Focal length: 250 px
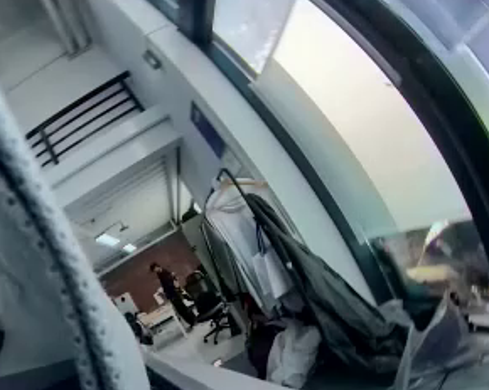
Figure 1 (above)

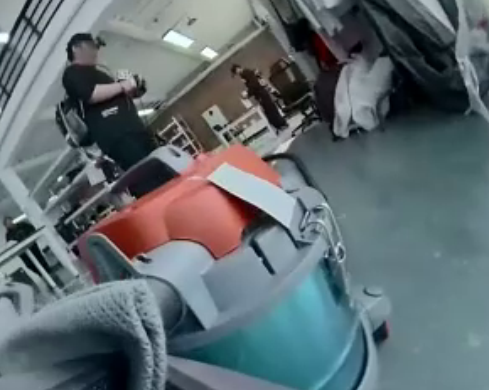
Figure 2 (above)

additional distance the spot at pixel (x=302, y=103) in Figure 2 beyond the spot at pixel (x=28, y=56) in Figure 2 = 1.7 metres
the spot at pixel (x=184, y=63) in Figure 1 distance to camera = 1.9 metres
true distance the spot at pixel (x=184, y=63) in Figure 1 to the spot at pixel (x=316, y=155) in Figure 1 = 1.2 metres
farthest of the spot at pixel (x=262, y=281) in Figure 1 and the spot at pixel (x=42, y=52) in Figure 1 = the spot at pixel (x=42, y=52) in Figure 1
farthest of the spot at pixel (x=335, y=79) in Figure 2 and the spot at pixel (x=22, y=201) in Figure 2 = the spot at pixel (x=22, y=201) in Figure 2
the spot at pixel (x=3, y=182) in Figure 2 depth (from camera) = 3.3 metres
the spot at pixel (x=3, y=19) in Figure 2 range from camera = 2.5 metres
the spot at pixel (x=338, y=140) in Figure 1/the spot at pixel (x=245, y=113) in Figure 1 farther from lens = the spot at pixel (x=245, y=113) in Figure 1
